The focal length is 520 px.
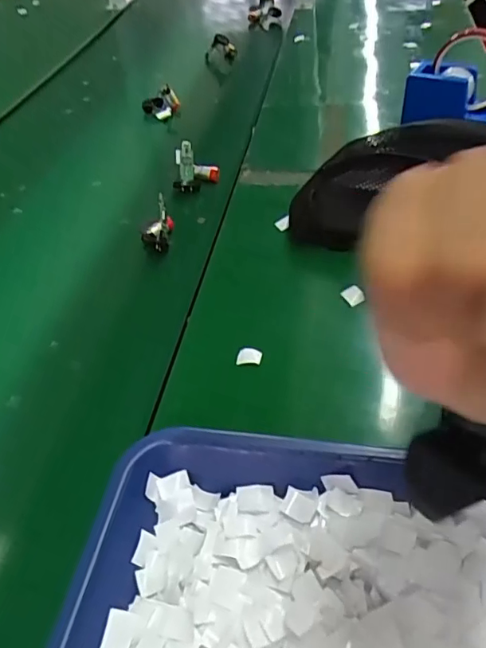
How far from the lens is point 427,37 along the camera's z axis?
96.5 centimetres

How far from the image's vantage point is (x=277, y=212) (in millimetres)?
559

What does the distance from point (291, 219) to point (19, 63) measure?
3.314 feet

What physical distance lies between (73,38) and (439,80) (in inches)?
42.51

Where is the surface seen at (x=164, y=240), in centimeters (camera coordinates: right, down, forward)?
(-8.0, -8.6, 52.7)

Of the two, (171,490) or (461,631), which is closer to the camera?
(461,631)

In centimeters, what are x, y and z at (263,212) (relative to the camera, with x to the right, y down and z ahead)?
(2.2, -12.3, 56.6)

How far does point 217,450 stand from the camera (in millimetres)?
333

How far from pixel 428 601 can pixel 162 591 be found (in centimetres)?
14.4

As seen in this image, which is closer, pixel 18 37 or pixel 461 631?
pixel 461 631

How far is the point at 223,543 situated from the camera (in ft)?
0.994

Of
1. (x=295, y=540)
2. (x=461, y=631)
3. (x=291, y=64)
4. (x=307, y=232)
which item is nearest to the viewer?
(x=461, y=631)

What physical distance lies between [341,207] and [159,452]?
0.978 feet

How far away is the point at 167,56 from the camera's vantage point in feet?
3.905

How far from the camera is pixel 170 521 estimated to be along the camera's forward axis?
32.2 cm

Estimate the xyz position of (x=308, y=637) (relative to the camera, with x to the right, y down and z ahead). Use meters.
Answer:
(0.033, 0.158, 0.261)

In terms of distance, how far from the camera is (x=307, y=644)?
10.20 inches

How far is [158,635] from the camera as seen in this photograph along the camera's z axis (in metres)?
0.268

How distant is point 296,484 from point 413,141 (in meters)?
0.378

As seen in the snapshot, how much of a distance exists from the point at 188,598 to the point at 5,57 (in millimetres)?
1273

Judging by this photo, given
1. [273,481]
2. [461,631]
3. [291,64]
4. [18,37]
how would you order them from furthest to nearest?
1. [18,37]
2. [291,64]
3. [273,481]
4. [461,631]

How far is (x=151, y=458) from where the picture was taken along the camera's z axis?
330mm

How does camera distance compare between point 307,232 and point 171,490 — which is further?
point 307,232
